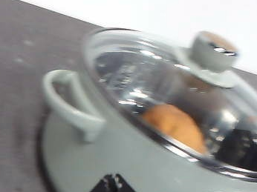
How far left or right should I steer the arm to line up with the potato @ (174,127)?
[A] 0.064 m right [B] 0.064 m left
A
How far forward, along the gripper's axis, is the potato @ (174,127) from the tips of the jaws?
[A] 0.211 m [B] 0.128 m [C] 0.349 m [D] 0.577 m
A
